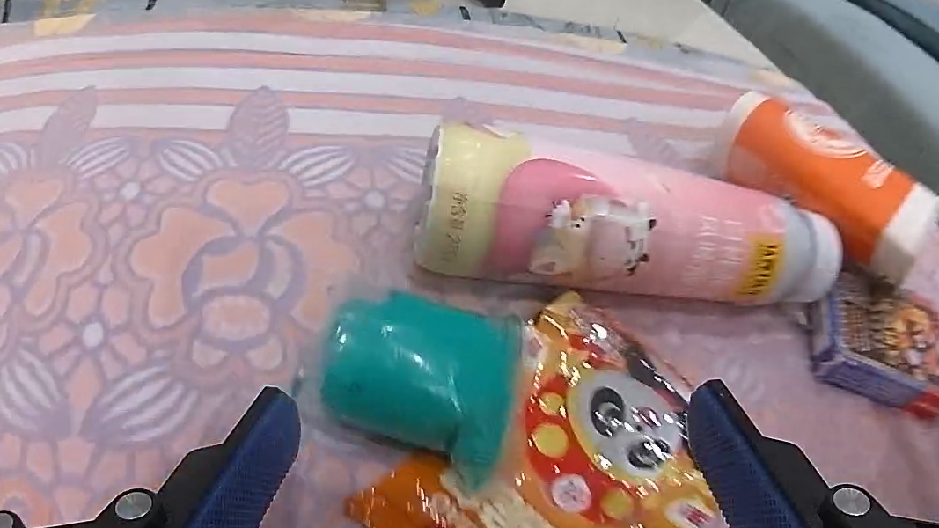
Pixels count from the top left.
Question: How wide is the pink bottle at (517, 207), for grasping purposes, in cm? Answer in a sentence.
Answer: The physical width of the pink bottle at (517, 207) comes out to 4.5 cm.

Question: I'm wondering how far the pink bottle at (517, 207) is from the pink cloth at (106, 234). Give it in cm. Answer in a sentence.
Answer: The direct distance between the pink cloth at (106, 234) and the pink bottle at (517, 207) works out to 15.0 cm.

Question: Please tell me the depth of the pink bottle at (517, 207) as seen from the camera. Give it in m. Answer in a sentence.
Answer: In this image, the depth of the pink bottle at (517, 207) is roughly 0.161 m.

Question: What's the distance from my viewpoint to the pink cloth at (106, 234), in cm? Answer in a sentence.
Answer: Seen from the camera, the pink cloth at (106, 234) lies at a depth of 16.2 cm.

